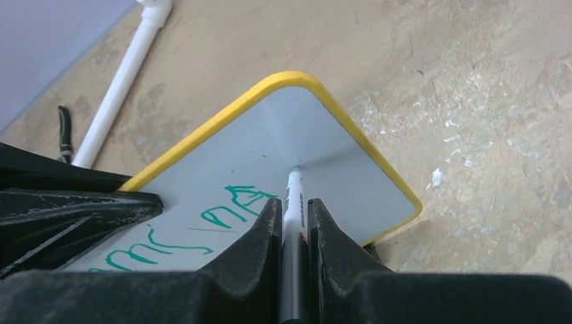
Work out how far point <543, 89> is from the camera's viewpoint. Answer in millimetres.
305mm.

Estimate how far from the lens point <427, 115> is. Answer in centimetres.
34.9cm.

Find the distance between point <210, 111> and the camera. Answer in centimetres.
48.6cm.

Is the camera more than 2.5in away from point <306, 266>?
Yes.

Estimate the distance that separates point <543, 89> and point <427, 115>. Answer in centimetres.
9.8cm.

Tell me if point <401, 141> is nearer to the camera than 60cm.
Yes.

